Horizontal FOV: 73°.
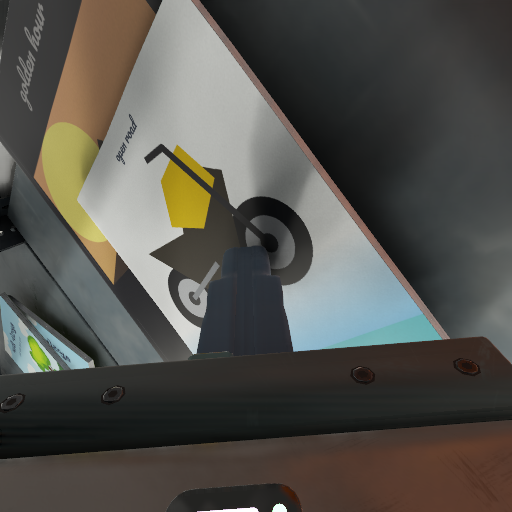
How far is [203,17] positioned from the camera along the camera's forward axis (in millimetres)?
128

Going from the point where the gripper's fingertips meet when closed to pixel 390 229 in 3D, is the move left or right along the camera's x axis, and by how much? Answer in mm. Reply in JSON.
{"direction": "right", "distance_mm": 71}

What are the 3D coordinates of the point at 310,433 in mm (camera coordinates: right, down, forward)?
(10, 31, 60)

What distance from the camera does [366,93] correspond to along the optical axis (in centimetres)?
15.0

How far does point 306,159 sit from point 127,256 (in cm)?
14.8

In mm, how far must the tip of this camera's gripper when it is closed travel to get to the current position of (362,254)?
56

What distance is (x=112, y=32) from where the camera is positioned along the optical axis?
6.41 inches

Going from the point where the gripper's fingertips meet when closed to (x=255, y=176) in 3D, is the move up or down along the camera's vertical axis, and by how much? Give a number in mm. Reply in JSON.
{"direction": "up", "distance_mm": 38}

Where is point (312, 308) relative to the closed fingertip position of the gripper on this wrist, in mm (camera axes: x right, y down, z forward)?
(30, 20, -6)

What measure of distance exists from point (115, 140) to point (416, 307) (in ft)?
0.555

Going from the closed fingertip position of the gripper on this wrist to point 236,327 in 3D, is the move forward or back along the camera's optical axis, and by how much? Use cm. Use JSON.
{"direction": "back", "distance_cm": 5.7}

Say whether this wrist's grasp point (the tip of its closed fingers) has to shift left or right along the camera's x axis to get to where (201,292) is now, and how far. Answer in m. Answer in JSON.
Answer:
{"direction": "left", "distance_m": 0.027}

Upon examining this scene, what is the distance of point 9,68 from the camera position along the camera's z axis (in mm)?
220

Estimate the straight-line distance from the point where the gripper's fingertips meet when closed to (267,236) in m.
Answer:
0.018

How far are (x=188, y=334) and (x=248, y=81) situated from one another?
0.519 ft

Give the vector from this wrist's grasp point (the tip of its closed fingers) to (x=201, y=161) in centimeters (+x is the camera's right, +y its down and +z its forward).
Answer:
(-2.1, -4.8, -0.5)

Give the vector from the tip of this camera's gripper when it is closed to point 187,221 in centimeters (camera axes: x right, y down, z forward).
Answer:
(-3.2, -2.3, 1.7)

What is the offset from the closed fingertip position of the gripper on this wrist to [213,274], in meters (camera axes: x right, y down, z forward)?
(-0.019, 0.006, 0.023)

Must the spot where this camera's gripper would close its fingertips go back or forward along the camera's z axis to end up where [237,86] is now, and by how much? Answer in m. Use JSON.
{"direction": "back", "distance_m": 0.031}

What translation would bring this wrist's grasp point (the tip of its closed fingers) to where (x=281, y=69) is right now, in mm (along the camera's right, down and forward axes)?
(17, -95, 2)
